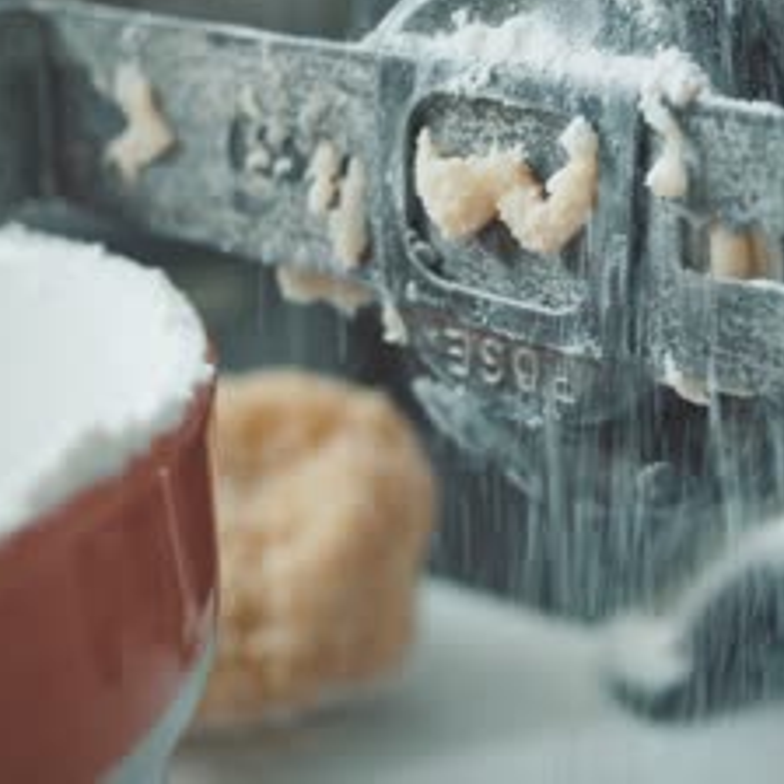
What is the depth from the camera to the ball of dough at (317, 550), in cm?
36.8
